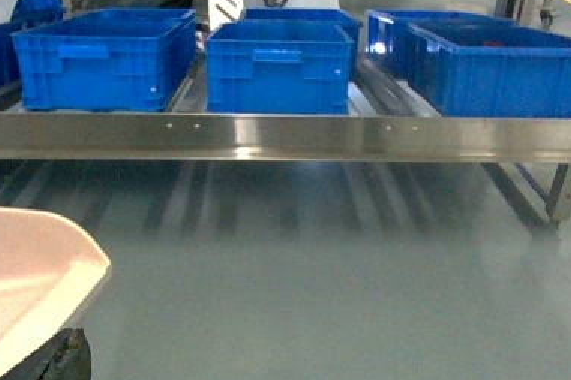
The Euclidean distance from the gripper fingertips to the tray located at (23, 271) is 24 centimeters.
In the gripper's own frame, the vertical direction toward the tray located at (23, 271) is down.
